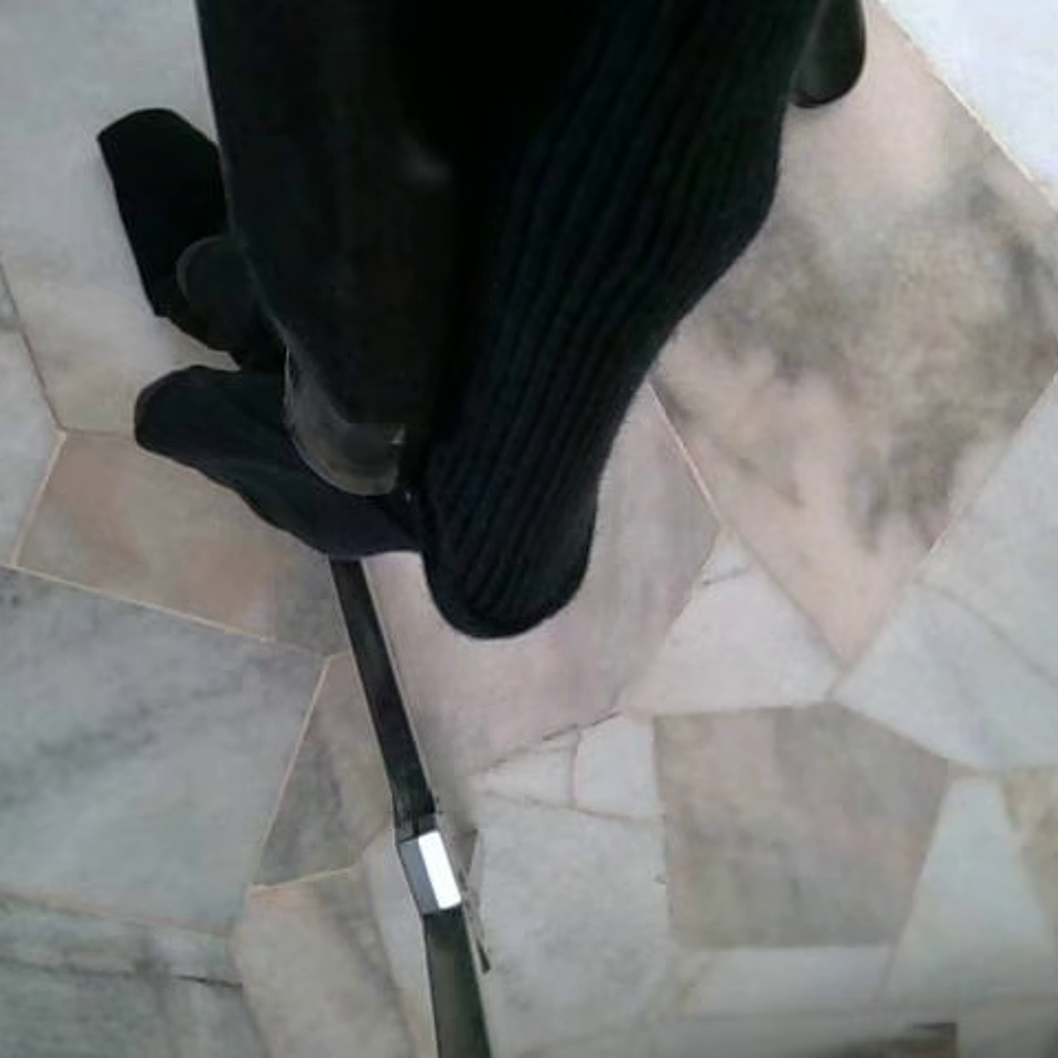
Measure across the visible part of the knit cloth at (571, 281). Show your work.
Real size ≈ 1.5 cm
Opposite edges: (482, 236), (670, 332)
Apparent size = √((670 - 482)² + (332 - 236)²) = 211 px
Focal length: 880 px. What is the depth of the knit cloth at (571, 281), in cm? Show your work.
Depth = focal length × real size / apparent size = 880 × 1.5 / 211 = 6.3 cm
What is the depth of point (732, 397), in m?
0.655
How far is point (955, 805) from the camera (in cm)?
78.1
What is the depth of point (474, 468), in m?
0.069
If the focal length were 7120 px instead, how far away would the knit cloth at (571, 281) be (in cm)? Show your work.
Depth = focal length × real size / apparent size = 7120 × 1.5 / 211 = 50.6 cm
